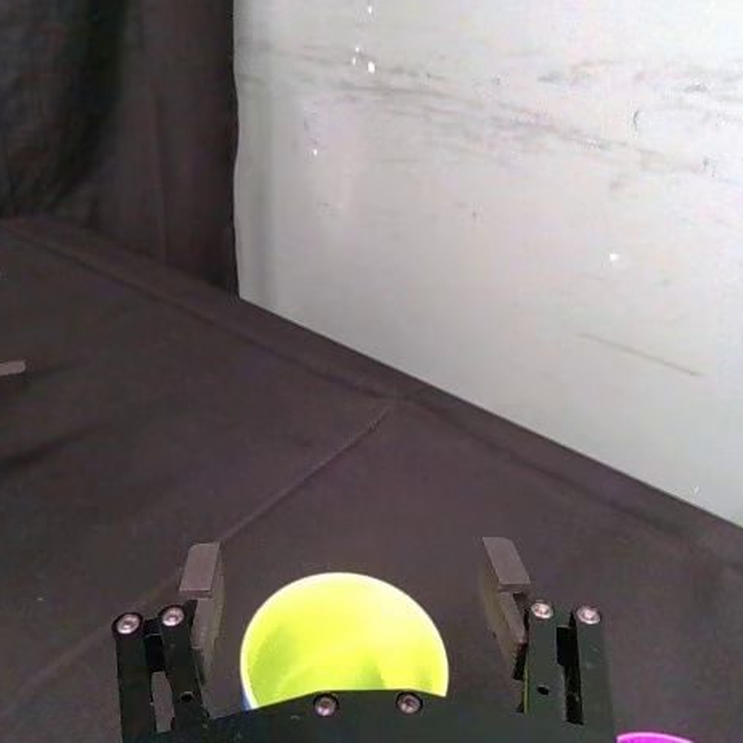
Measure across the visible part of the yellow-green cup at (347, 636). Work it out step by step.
Physical span: about 6.2 cm
Edge pixels: (242, 644), (437, 630)
Span in pixels = sqrt((437 - 242)^2 + (644 - 630)^2) = 196 px
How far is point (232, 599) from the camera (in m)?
0.32
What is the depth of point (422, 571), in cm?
33.9
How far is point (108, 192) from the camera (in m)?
0.84
